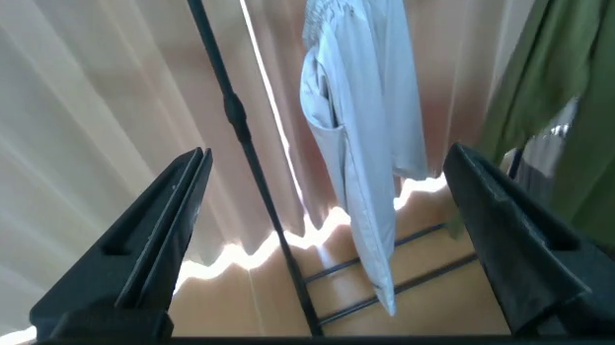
(1) Give me the range from the camera to the point at (92, 226). Measure in centimetres.
Solution: 91.4
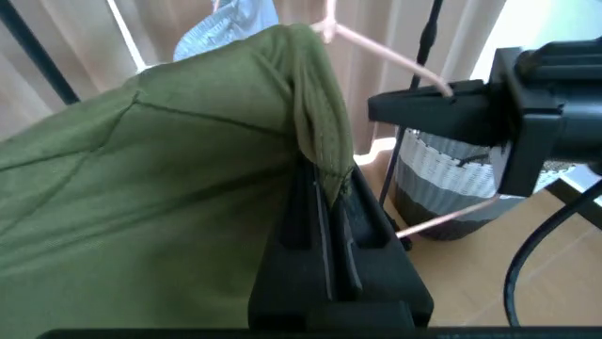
(2) Give me the range from the camera to the point at (383, 30). Measure in centimetres.
Solution: 95.2
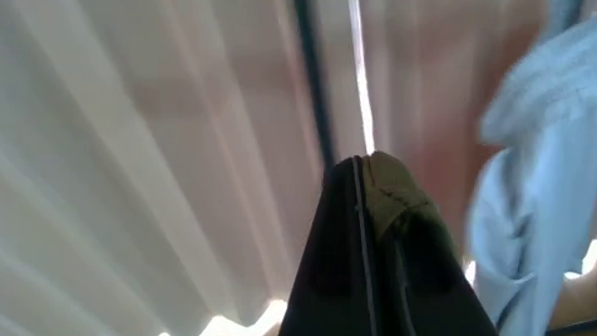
(3) Give me the range from the camera to the point at (246, 307). Measure in centimetres.
Solution: 106.7
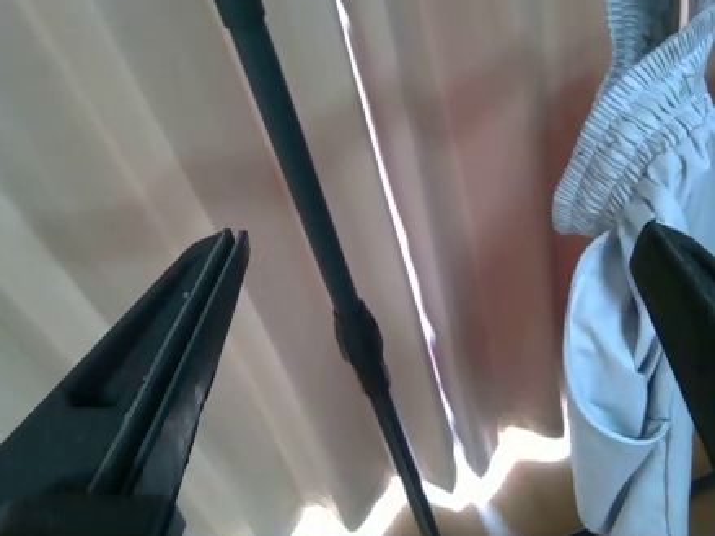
(4) Give me the range from the camera to the point at (593, 36). Measure in centimetres.
Solution: 59.6
